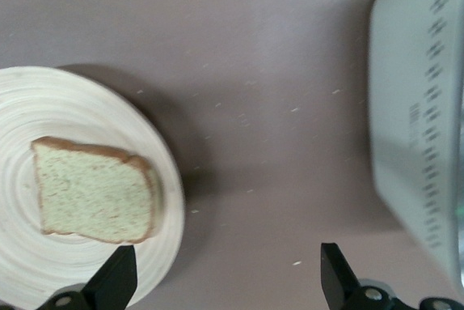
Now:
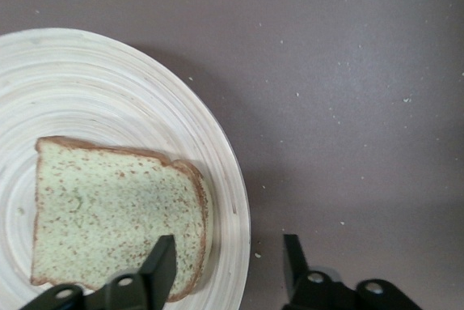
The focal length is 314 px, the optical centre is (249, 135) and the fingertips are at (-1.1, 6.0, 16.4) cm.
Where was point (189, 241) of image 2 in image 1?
[144, 209]
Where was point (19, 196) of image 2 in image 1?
[23, 177]
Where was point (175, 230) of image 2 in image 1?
[134, 203]
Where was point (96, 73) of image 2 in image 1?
[68, 95]
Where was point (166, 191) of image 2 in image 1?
[126, 179]
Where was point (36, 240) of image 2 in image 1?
[42, 207]
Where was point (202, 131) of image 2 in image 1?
[149, 139]
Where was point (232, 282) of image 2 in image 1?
[174, 232]
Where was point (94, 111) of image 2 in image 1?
[70, 120]
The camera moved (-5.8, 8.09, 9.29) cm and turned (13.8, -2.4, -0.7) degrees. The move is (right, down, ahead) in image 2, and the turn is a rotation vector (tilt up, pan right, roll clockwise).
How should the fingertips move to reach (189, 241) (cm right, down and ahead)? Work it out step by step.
Same point in image 1: (144, 209)
Lens distortion: small
Corrected for the turn = (144, 209) rotated by (-13.8, 2.4, 0.7) degrees = (148, 292)
Shift in y = 292 − 241 = 51 px
Pixels from centre = 292 − 135 = 157 px
Depth = (focal length × move down − pixels from centre × move ahead) ÷ shift = (314 × 8.09 − 157 × 9.29) ÷ 51 = (2540.26 − 1458.53) ÷ 51 = 1081.73 ÷ 51 = 21.2 cm
Right of the camera = (x − centre x) × depth ÷ focal length = (189 − 249) × 21.2 ÷ 314 = -4.1 cm
Down from the camera = (y − centre y) × depth ÷ focal length = (241 − 135) × 21.2 ÷ 314 = 7.2 cm
Offset = (right, down, depth) − fingertips = (-4.1, 7.2, 21.2) − (-1.1, 6.0, 16.4) = (-3.0, 1.2, 4.8) cm
Between the fingers? no
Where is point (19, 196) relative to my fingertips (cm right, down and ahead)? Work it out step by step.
Same point in image 1: (23, 177)
Lens distortion: small
Corrected for the turn = (23, 177) rotated by (-13.8, 2.4, 0.7) degrees = (28, 253)
Shift in y = 253 − 196 = 57 px
Pixels from centre = 253 − 135 = 118 px
Depth = (focal length × move down − pixels from centre × move ahead) ÷ shift = (314 × 8.09 − 118 × 9.29) ÷ 57 = (2540.26 − 1096.22) ÷ 57 = 1444.04 ÷ 57 = 25.3 cm
Right of the camera ≈ -18.8 cm
Down from the camera ≈ 4.9 cm
Offset = (right, down, depth) − fingertips = (-18.8, 4.9, 25.3) − (-1.1, 6.0, 16.4) = (-17.7, -1.1, 8.9) cm
Between the fingers? no
